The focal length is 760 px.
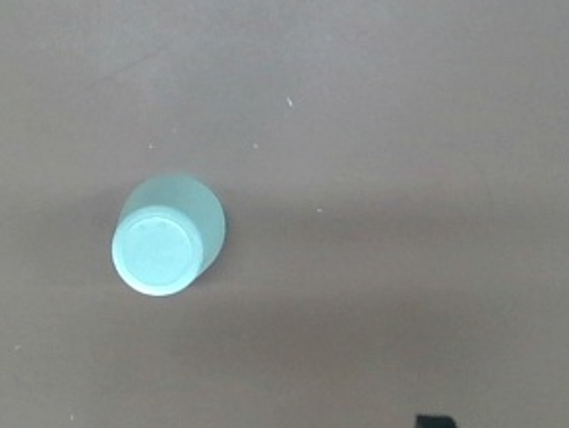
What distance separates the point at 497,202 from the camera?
1.800ft

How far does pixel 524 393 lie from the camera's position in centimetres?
57.6

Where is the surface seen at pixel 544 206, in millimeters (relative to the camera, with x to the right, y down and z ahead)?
(184, -6, 550)

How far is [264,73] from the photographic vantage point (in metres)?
0.528

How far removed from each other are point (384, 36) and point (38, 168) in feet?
0.861

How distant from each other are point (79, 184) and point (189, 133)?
0.088m

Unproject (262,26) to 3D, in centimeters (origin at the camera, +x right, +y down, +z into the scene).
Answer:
(-1.5, -13.0, 52.2)

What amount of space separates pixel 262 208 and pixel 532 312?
20.9 cm

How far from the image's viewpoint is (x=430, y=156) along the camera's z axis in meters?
0.541

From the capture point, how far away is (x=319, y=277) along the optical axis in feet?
1.825

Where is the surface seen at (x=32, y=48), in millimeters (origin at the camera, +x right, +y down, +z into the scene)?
(-178, -116, 521)

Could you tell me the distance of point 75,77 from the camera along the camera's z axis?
1.725 ft

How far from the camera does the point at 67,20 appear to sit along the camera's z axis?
0.518 meters

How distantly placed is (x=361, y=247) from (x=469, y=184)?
0.290ft

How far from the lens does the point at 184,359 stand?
566mm

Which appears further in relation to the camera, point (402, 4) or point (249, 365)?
point (249, 365)

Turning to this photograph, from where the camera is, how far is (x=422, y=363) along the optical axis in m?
0.570

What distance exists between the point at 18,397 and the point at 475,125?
0.388 metres

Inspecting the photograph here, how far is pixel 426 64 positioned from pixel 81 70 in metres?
0.241

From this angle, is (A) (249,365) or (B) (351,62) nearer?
(B) (351,62)

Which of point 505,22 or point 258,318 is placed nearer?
point 505,22
